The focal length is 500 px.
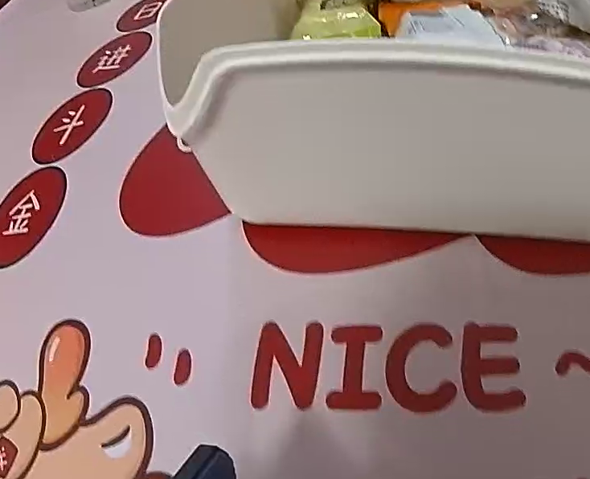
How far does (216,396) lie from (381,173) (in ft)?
0.30

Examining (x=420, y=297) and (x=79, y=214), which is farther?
(x=79, y=214)

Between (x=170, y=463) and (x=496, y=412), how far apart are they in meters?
0.11

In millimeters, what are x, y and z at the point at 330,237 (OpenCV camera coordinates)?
(14, -1, 191)

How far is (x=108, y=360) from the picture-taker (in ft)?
0.59

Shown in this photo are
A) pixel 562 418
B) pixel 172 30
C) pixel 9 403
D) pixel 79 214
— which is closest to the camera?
pixel 562 418

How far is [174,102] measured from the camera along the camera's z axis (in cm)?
15.6

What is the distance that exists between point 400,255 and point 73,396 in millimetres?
139

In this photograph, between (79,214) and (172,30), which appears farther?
(79,214)

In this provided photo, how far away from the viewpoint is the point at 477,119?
0.421 feet

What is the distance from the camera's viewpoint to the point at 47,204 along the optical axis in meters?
0.24

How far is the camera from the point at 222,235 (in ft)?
0.67

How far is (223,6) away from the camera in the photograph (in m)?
0.19

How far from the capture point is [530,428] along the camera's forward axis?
0.14m

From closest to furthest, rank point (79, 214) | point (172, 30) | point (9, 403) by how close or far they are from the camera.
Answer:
point (172, 30)
point (9, 403)
point (79, 214)

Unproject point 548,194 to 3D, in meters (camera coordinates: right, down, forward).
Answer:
(0.083, -0.017, 0.148)

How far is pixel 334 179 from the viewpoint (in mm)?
165

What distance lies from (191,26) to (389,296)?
0.401 ft

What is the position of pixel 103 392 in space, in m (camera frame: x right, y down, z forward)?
(-0.075, 0.053, 0.172)

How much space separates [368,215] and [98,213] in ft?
0.43

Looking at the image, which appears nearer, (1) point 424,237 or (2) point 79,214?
(1) point 424,237

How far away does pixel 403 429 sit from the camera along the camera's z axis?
14.4cm
